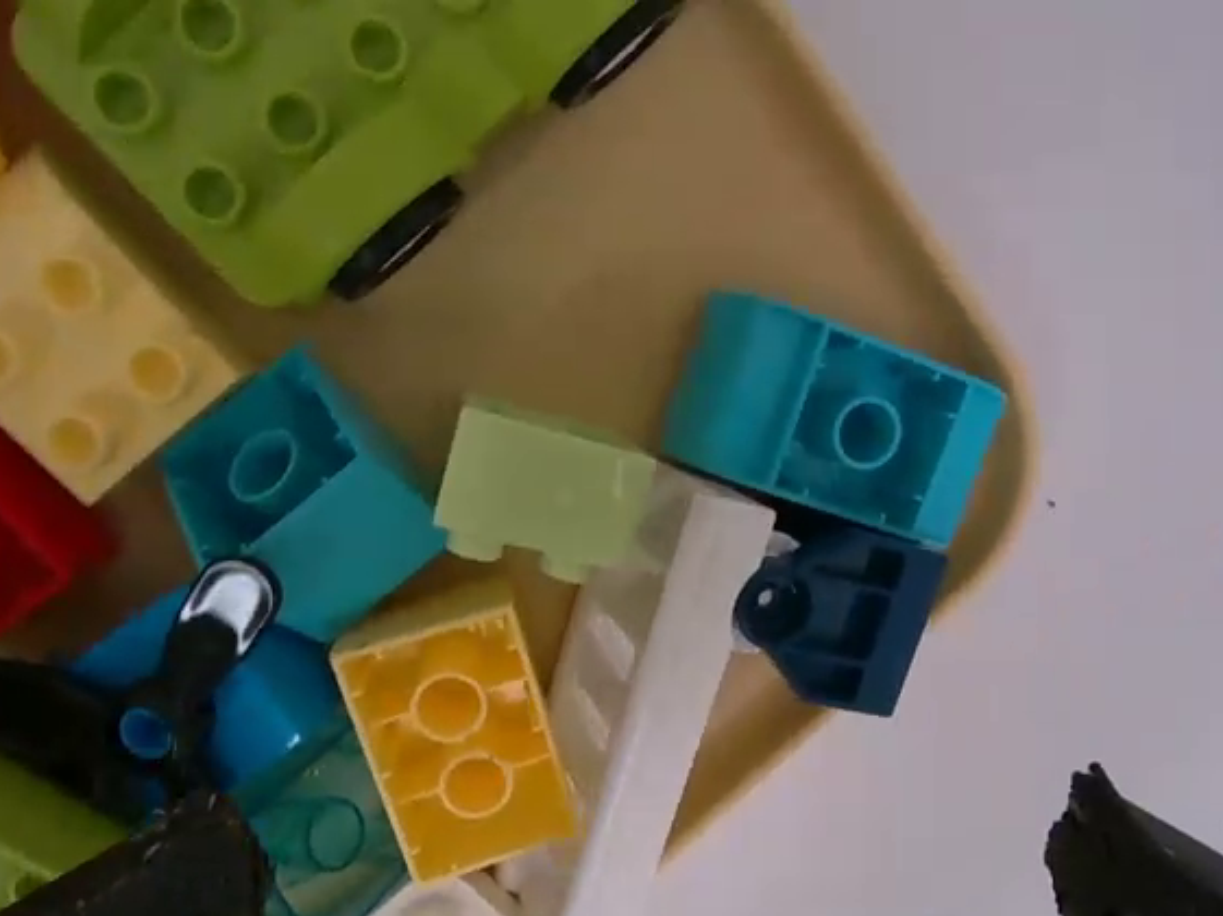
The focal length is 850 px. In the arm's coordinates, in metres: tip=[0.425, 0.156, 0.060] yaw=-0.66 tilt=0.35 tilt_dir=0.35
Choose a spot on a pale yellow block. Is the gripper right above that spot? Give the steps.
Pale yellow block: pixel (42, 321)
Spot straight below the gripper: (568, 650)
Gap right in the image ≈ -0.080 m
Gap up in the image ≈ 0.061 m
Image right, in the arm's axes = (cos(yaw), sin(yaw)) = (cos(-0.66), sin(-0.66)) = (0.790, -0.613)
Image up, in the arm's axes = (-sin(yaw), cos(yaw)) = (0.613, 0.790)
Move = gap right * image right + gap up * image up = -0.080 * (0.790, -0.613) + 0.061 * (0.613, 0.790) = (-0.026, 0.097) m
New position = tip + move = (0.425, 0.156) + (-0.026, 0.097) = (0.399, 0.253) m
Length of the move = sqrt((-0.026)^2 + 0.097^2) = 0.100 m
Lined up (within 0.02 m)? 0.100 >= 0.02, so no
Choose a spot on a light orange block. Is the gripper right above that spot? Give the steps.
Light orange block: pixel (434, 675)
Spot straight below the gripper: (568, 650)
Gap right in the image ≈ -0.025 m
Gap up in the image ≈ 0.001 m
Image right, in the arm's axes = (cos(yaw), sin(yaw)) = (cos(-0.66), sin(-0.66)) = (0.790, -0.613)
Image up, in the arm's axes = (-sin(yaw), cos(yaw)) = (0.613, 0.790)
Move = gap right * image right + gap up * image up = -0.025 * (0.790, -0.613) + 0.001 * (0.613, 0.790) = (-0.019, 0.016) m
New position = tip + move = (0.425, 0.156) + (-0.019, 0.016) = (0.406, 0.172) m
Length of the move = sqrt((-0.019)^2 + 0.016^2) = 0.025 m
Lined up (within 0.02 m)? 0.025 >= 0.02, so no
